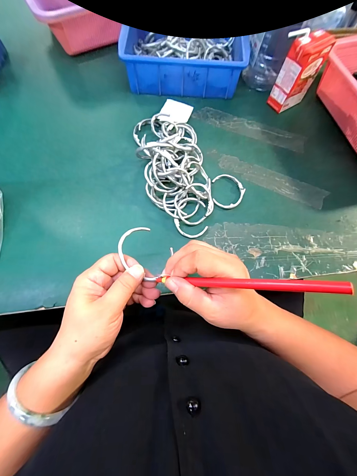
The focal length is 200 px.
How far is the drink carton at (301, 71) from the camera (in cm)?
38.4
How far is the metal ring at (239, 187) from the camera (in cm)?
35.3
